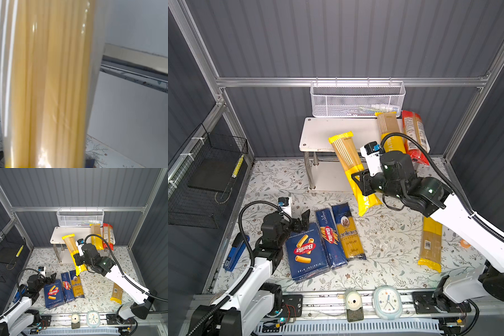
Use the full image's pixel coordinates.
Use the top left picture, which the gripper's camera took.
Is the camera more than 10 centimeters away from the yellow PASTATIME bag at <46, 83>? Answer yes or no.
no
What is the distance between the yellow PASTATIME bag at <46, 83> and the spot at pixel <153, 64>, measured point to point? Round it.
~14 centimeters
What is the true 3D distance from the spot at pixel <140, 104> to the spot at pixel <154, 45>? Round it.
roughly 31 centimeters
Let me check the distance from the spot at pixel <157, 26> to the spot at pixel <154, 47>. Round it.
Somewhere around 3 centimeters.
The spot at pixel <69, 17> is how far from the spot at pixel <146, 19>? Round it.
Around 16 centimeters.
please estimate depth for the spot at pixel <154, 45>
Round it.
Its depth is about 17 centimeters.
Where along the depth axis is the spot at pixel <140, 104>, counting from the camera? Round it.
Looks like 46 centimeters.
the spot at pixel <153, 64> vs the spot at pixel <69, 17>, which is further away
That's the spot at pixel <153, 64>.
